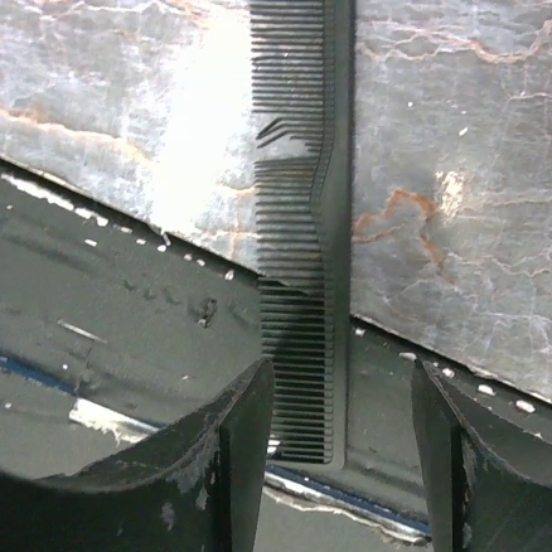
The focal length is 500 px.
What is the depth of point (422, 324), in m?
0.16
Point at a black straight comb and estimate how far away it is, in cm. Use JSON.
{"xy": [303, 38], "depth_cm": 13.0}
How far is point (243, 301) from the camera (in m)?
0.15
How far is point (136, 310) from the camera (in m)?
0.16
